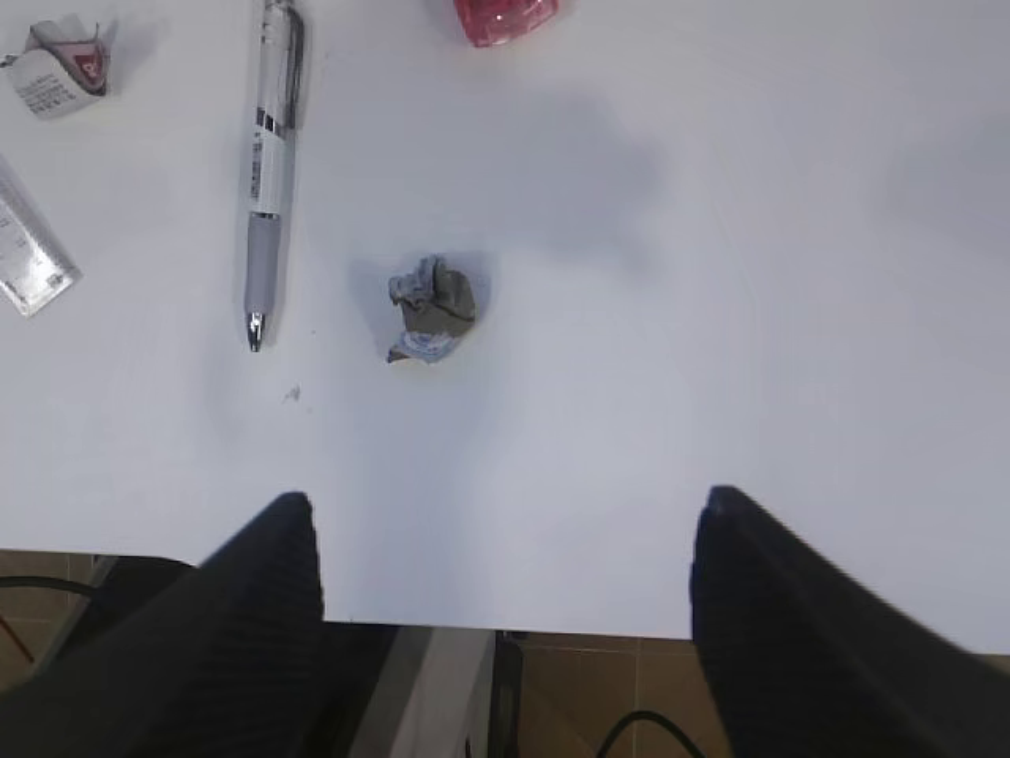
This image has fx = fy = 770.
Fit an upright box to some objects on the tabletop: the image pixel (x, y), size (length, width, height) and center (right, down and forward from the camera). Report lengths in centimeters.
- crumpled gray paper: [437, 303], [4.2, 3.2, 3.0], [-2.8, -2.6, 30.2] cm

